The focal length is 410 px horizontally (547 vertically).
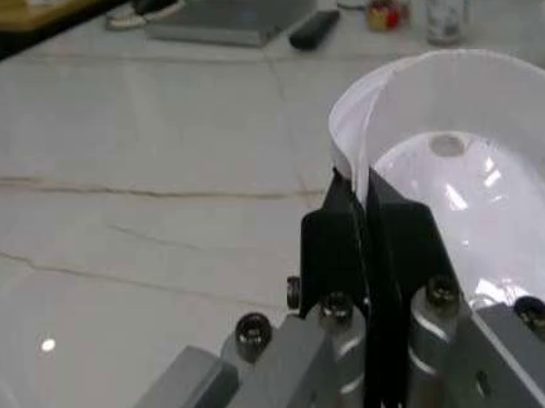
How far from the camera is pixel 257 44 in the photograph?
0.67 m

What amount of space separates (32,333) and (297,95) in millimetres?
336

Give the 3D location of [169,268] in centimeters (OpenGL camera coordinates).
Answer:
(-8.2, -3.9, -34.1)

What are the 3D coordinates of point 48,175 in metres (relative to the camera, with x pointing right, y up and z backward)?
(-0.258, 0.025, -0.499)

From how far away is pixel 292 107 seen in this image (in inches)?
19.35

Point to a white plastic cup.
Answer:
[520,203]

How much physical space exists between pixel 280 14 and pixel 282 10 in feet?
0.07

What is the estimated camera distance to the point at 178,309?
307 mm

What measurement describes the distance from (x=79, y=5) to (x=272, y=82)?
120.4 centimetres

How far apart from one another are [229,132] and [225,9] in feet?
1.32

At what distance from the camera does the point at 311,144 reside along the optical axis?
427 millimetres

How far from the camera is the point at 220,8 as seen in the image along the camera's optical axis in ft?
2.72

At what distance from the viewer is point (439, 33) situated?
1.698 feet

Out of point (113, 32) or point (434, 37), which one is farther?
point (113, 32)

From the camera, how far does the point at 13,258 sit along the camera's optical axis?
39.8 centimetres

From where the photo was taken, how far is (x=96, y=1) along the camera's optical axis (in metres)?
1.53

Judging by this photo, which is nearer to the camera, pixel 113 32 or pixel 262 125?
pixel 262 125

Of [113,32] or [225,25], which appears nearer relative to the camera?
[225,25]
